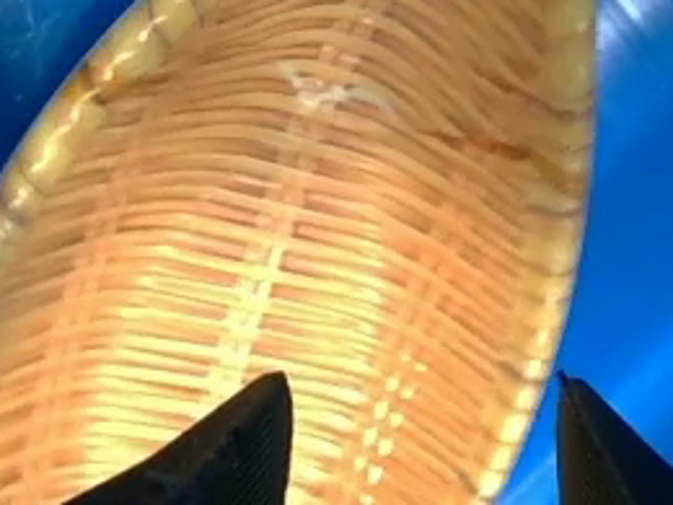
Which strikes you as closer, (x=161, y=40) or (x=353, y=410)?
(x=161, y=40)

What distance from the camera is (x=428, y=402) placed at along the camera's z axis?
19.8 centimetres

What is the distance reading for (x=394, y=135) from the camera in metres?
0.177

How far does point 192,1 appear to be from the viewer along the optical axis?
0.158 meters

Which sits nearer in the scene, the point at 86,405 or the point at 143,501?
the point at 143,501

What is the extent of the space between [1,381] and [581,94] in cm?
11.1

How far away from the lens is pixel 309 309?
19.3cm

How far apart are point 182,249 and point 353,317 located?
3.4 cm

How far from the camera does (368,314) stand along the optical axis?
0.194 m

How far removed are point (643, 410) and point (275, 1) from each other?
137mm

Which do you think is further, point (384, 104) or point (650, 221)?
point (650, 221)

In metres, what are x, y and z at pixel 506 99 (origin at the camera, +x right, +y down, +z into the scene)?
(0.028, -0.025, 0.168)

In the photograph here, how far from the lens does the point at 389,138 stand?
17.7cm

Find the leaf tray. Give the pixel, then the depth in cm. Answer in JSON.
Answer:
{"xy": [309, 226], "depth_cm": 18.6}

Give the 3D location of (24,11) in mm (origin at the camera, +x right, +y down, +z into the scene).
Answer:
(-51, -40, 175)

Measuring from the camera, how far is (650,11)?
19.5 centimetres

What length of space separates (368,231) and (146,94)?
0.150 feet

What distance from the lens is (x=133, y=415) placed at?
19.4 cm
